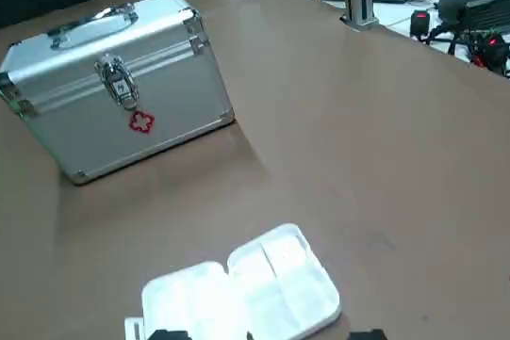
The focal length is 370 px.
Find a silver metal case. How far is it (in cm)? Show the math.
Pixel: (77, 81)
Opposite edges: (25, 123), (210, 47)
Apparent span = sqrt((210 - 25)^2 + (123 - 47)^2) = 200 px
Real span: about 24.1 cm
Depth = focal length * real span / apparent span = 370 * 24.1 / 200 = 44.6 cm
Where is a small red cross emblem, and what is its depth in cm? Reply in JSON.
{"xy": [140, 121], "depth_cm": 48.6}
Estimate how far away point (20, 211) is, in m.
0.500
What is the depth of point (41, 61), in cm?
41.3
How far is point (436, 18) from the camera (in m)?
0.675
